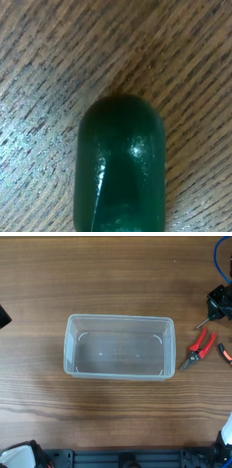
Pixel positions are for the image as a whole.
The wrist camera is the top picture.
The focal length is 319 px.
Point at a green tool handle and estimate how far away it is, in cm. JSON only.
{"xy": [121, 170], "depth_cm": 5.9}
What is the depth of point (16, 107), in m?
0.072
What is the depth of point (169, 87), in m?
0.067
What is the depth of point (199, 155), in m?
0.075
